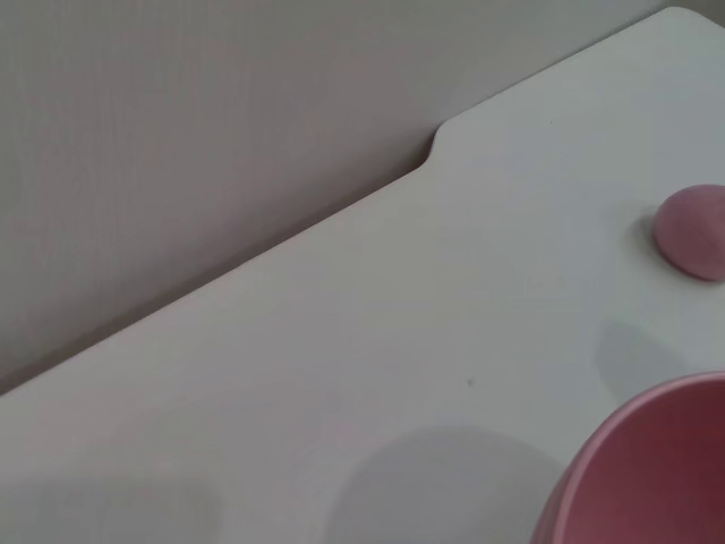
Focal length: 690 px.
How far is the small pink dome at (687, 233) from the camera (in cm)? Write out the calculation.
True size ≈ 5.7 cm
Endpoints: (687, 187), (687, 274)
Size in the image = 274 - 187 = 87 px
Distance = focal length * true size / size in the image = 690 * 5.7 / 87 = 45.2 cm
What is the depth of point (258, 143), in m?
0.38
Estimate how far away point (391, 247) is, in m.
0.43
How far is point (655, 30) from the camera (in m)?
0.67
